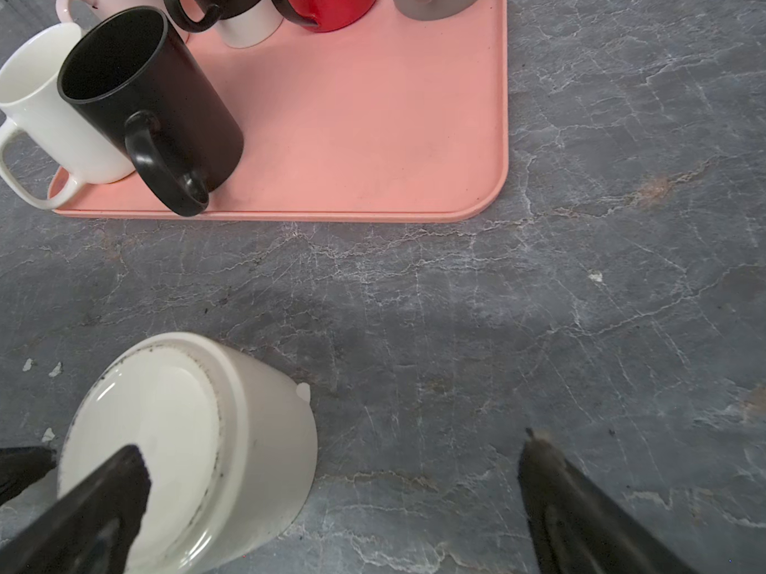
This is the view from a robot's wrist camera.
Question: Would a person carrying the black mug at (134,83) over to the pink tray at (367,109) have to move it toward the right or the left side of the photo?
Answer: Right

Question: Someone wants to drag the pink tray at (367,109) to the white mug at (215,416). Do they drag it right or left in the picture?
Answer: Left

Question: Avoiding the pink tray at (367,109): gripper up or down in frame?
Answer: Down

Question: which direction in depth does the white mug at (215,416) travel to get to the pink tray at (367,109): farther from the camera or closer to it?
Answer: Farther

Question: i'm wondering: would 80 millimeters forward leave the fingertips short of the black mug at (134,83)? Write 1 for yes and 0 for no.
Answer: 1

